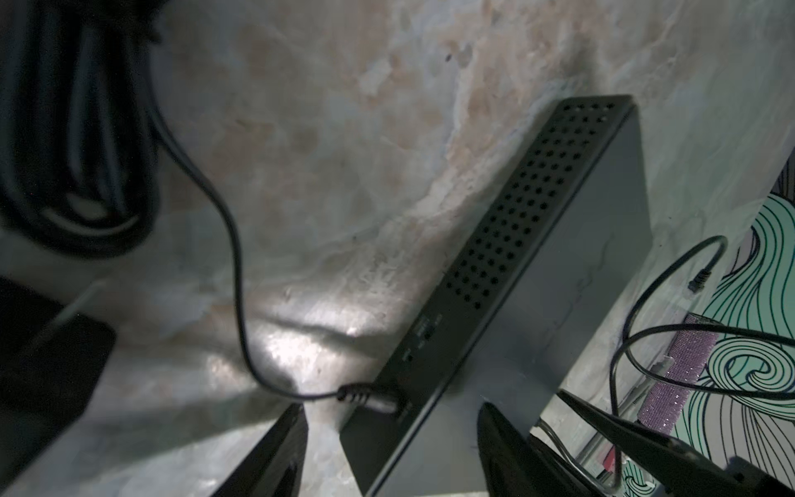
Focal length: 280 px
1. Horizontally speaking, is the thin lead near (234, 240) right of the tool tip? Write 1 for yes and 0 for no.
0
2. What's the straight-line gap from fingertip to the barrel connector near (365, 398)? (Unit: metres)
0.01
